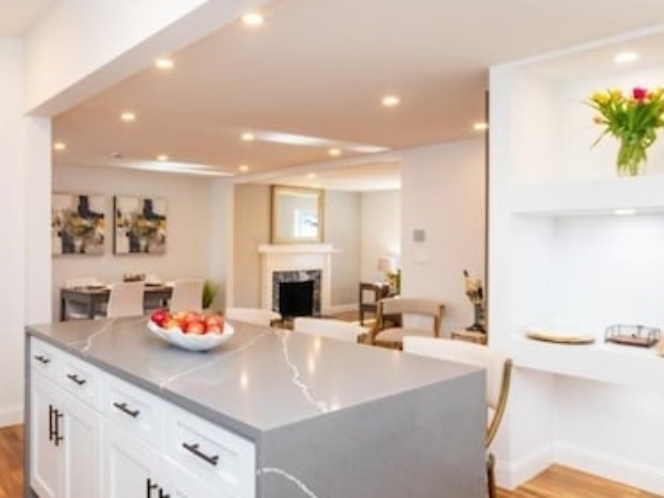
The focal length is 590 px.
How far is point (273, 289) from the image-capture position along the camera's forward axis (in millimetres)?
10162

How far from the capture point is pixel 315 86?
399cm

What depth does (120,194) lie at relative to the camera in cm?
830

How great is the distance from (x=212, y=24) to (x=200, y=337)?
1.24 metres

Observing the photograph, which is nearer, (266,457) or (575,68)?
(266,457)

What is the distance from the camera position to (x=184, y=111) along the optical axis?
4663 mm

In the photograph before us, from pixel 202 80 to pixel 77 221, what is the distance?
15.8ft

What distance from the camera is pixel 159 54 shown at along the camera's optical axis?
257cm

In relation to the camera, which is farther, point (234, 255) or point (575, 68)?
point (234, 255)

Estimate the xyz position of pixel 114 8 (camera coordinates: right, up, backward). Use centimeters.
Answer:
(-104, 115, -267)

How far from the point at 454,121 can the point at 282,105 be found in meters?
1.63

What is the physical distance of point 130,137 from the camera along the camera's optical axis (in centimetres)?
584

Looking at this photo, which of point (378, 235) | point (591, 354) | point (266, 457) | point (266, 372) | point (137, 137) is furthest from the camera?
point (378, 235)

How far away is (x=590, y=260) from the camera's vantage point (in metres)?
3.81

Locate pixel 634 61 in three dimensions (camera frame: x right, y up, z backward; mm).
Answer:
(1618, 1024, -3462)

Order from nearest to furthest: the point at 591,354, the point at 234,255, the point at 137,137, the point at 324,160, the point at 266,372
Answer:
the point at 266,372, the point at 591,354, the point at 137,137, the point at 324,160, the point at 234,255

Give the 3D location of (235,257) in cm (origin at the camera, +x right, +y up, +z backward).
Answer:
(-164, -13, -968)

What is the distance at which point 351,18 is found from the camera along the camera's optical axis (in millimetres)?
2805

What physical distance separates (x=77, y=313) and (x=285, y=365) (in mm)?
5735

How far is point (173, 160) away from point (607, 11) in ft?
18.9

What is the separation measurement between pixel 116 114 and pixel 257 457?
13.4ft

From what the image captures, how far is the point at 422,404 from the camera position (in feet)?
6.18

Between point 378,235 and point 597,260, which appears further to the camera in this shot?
point 378,235
